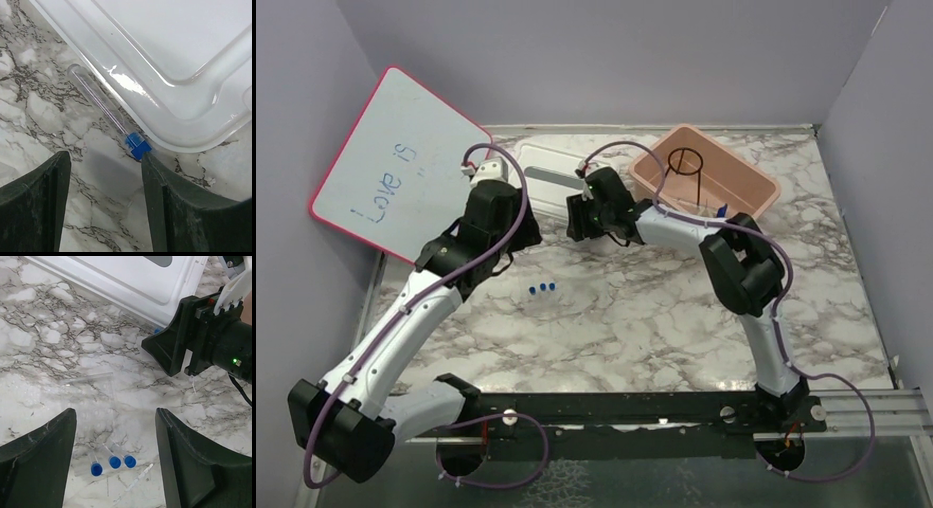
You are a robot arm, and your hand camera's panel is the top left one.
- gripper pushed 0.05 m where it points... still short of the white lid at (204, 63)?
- no
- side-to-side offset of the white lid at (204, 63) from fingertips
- 6.0 cm to the right
